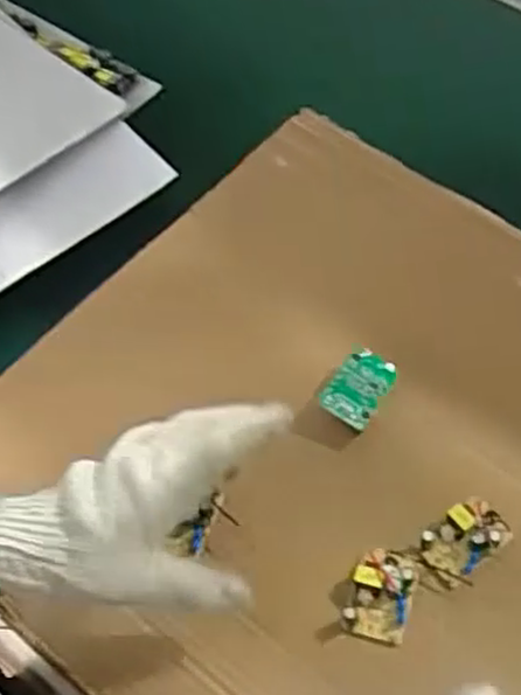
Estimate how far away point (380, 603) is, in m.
0.47
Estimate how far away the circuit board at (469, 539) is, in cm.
48.9
